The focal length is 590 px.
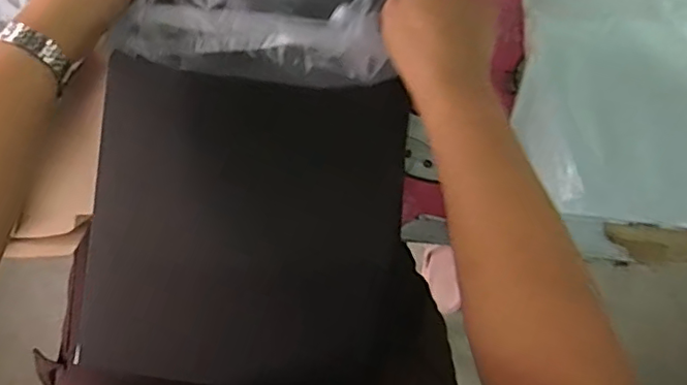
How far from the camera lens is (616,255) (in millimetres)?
551

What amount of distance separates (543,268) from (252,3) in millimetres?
272

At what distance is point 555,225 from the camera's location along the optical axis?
0.343 m

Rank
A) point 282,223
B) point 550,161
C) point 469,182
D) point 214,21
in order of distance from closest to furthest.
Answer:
point 469,182, point 214,21, point 550,161, point 282,223

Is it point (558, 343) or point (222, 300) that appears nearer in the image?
point (558, 343)

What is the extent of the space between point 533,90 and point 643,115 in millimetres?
109

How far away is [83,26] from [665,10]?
51.3 cm

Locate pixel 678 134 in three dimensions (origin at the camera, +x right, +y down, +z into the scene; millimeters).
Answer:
(314, -54, 570)

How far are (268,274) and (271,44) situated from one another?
0.254 meters

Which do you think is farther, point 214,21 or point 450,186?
point 214,21

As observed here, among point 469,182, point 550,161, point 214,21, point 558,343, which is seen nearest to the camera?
point 558,343

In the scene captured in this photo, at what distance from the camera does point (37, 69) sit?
1.185 ft

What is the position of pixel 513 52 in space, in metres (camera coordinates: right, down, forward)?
(0.167, -0.138, 0.591)

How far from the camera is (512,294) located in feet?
1.147

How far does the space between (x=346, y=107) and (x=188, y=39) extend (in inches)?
7.85

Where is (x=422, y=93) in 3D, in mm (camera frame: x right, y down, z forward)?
(50, -64, 386)

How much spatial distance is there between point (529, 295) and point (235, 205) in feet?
1.150

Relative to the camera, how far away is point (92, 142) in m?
0.491

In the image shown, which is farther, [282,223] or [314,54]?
[282,223]

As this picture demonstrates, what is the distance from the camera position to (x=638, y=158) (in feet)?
1.888

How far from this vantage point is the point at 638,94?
1.875ft

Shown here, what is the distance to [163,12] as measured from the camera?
44.1cm

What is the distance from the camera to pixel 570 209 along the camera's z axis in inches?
21.56
